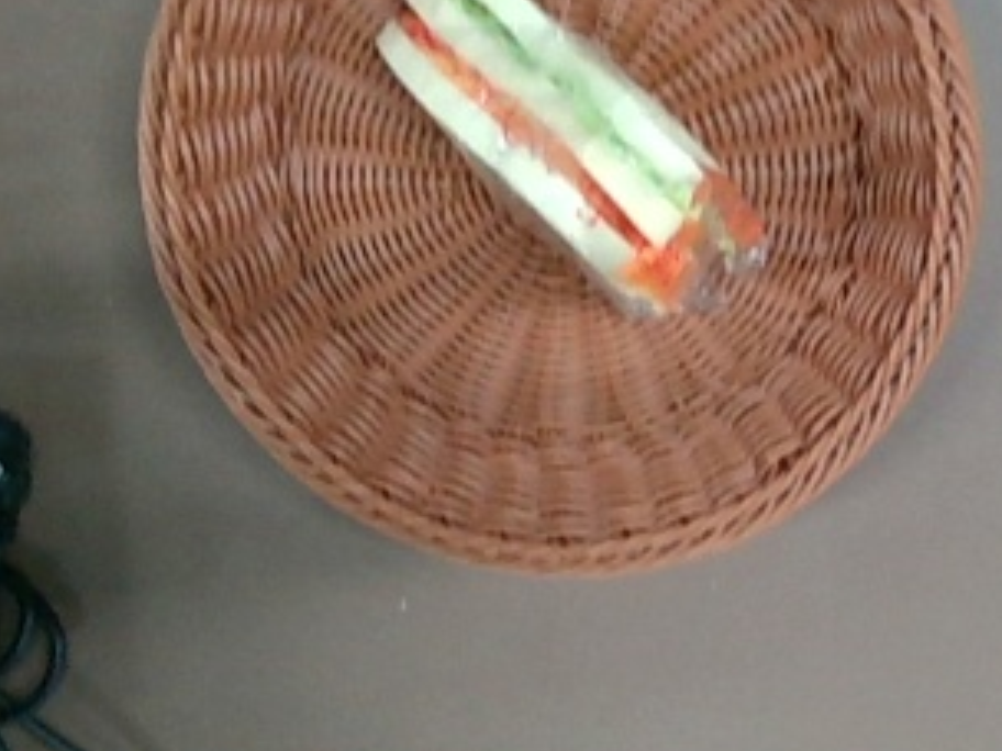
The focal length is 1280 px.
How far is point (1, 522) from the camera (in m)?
0.52
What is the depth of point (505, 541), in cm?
48.8
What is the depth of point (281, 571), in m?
0.55
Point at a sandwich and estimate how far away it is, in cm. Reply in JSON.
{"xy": [575, 176], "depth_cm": 39.2}
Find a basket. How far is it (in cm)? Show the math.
Pixel: (288, 347)
Endpoints: (140, 149), (977, 149)
Apparent size = 977 - 140 = 837 px
True size ≈ 28.9 cm
Distance from the camera = focal length · true size / apparent size = 1280 · 28.9 / 837 = 44.2 cm
